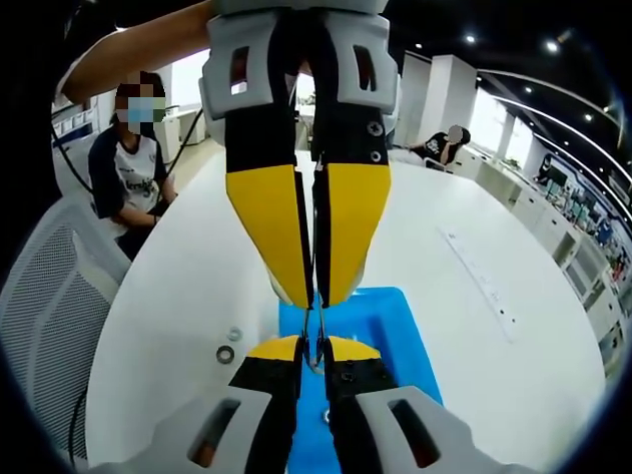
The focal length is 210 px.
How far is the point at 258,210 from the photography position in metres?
0.06

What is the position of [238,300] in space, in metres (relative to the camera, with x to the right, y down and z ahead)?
(-0.091, 0.074, 0.229)

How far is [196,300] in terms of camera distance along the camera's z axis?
218 mm

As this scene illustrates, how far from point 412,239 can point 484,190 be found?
30.45 inches

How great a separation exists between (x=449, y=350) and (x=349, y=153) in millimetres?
259

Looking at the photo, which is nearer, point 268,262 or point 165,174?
point 268,262

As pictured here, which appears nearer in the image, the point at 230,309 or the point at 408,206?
the point at 230,309

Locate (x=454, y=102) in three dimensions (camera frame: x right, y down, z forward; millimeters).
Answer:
(2589, -2551, 2748)

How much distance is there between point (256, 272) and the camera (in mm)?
267

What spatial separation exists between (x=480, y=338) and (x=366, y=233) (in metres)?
0.29

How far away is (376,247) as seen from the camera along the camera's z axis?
13.19 inches

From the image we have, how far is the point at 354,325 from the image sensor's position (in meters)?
0.22

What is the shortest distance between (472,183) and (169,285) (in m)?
1.15

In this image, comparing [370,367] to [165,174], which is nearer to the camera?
[370,367]

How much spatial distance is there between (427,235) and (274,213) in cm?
39.4

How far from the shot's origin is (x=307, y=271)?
0.07 m

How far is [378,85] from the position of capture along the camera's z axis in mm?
62

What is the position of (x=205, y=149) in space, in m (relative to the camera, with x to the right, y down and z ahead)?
(-1.940, -1.549, 3.152)

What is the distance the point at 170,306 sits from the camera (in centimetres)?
20.3

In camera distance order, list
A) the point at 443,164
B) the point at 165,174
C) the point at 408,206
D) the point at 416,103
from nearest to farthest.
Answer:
1. the point at 408,206
2. the point at 165,174
3. the point at 443,164
4. the point at 416,103

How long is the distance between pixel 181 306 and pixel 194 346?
0.188 feet

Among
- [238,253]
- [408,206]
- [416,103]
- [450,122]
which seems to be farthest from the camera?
[416,103]

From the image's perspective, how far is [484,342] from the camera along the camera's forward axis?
196mm
